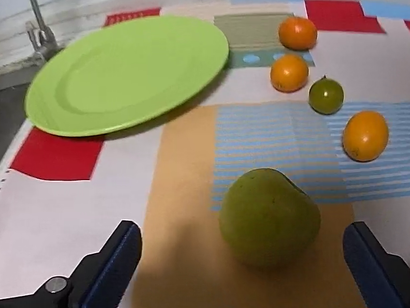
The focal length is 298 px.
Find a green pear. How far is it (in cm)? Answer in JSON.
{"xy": [268, 217], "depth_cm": 12.7}
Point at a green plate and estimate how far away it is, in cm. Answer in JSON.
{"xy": [101, 78], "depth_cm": 28.1}
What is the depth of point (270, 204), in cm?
12.8
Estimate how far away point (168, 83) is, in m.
0.262
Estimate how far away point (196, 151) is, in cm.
21.1
